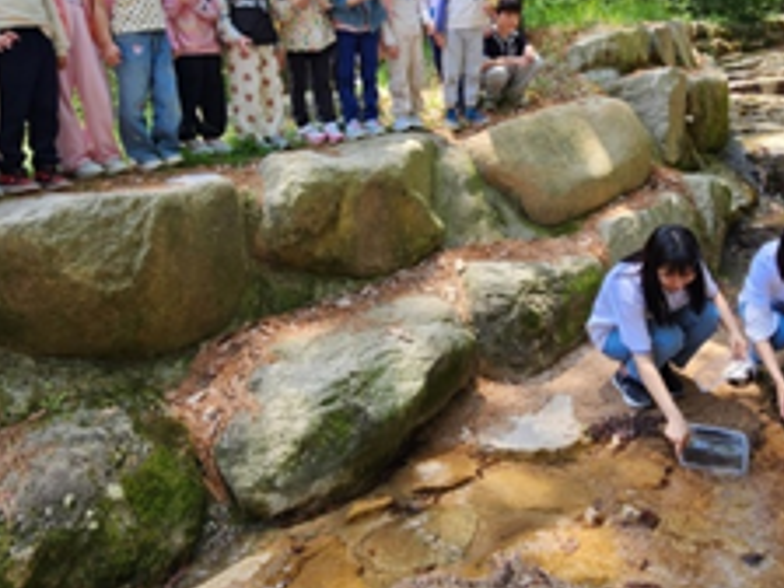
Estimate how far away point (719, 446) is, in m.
3.433
